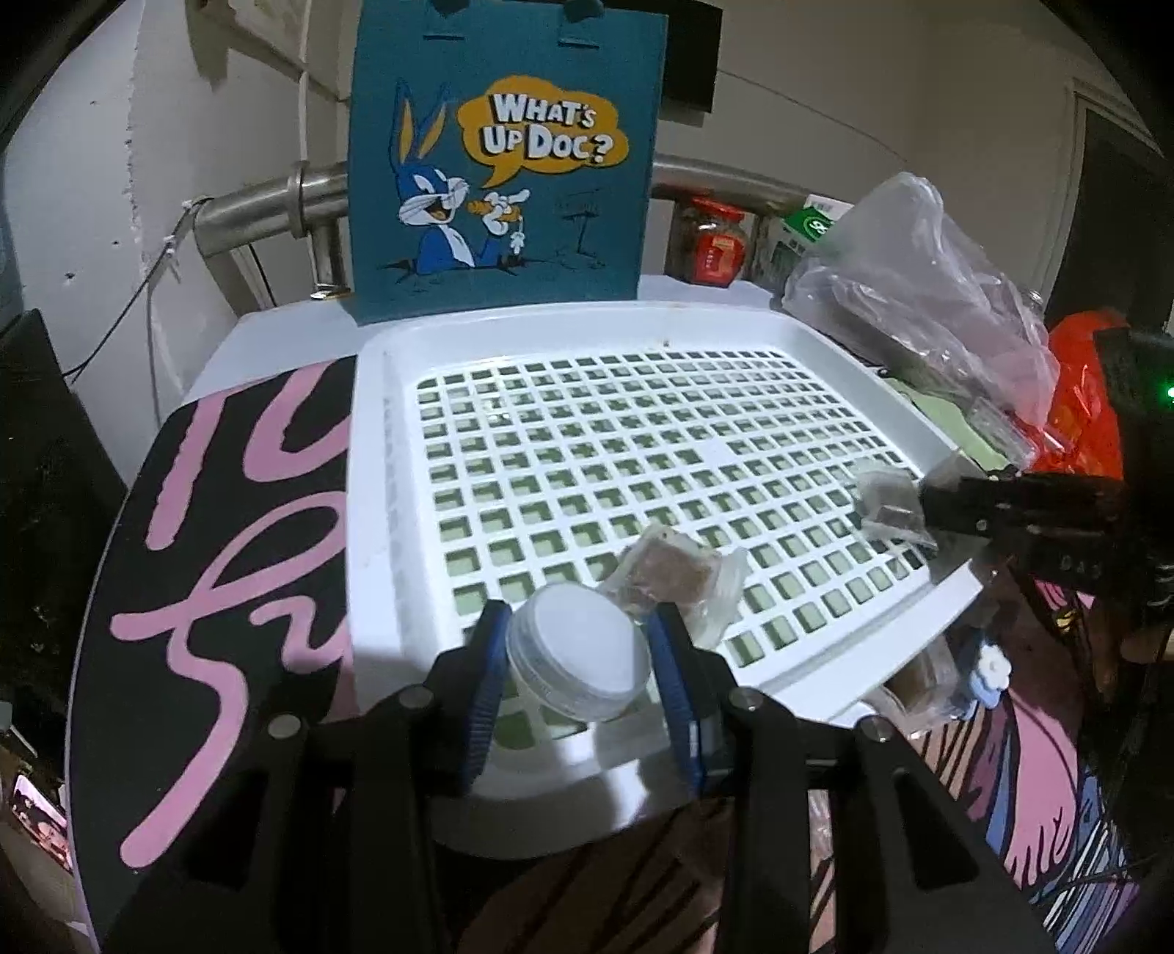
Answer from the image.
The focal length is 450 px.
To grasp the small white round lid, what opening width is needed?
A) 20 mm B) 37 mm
B
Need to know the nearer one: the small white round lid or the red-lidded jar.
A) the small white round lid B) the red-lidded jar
A
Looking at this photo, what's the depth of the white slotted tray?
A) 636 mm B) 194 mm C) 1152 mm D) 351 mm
B
